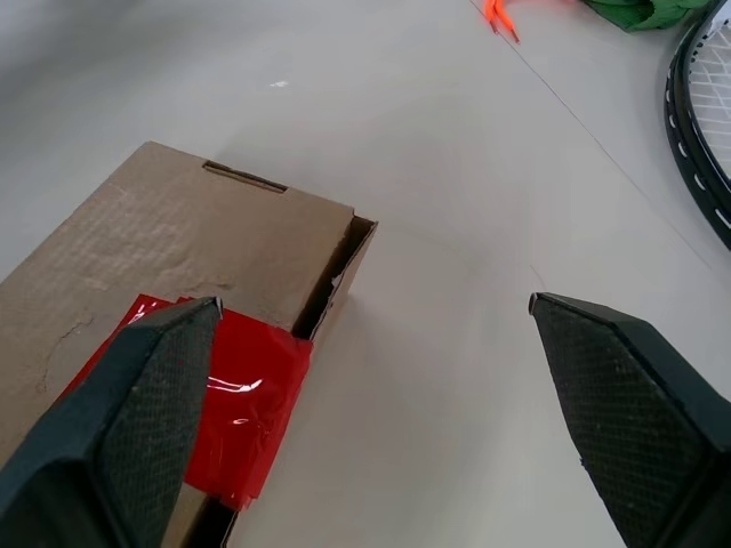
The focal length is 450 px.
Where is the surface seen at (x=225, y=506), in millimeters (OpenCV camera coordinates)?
(-35, 60, 116)

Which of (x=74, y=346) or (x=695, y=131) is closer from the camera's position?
(x=74, y=346)

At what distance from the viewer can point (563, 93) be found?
1.020 feet

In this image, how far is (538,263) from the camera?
0.233 meters

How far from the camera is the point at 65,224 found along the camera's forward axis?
160 mm

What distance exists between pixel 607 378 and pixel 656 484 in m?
0.016

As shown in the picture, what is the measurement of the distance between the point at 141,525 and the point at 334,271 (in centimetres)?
10.9

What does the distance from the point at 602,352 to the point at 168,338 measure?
71mm

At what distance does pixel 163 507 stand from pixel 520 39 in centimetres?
38.3

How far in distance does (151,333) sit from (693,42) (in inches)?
15.61

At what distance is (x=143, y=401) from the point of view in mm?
64

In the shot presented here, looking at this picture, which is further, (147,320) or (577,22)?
(577,22)

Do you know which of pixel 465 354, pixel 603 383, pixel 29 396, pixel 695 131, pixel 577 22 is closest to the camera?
pixel 603 383

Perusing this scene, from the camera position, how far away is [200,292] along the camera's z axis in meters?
0.148

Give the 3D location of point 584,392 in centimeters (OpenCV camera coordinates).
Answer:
(4.0, 2.1, 8.1)

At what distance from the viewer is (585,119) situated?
0.298m

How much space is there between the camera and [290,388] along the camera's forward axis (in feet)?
0.429

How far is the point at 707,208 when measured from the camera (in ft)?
0.808

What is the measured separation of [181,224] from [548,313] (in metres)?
0.128

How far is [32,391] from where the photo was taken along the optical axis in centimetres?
12.7

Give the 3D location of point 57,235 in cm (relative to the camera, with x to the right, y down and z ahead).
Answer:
(-10.6, -1.3, 15.7)

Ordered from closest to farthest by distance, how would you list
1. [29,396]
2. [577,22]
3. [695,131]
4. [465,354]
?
[29,396] → [465,354] → [695,131] → [577,22]

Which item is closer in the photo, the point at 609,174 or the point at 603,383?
the point at 603,383
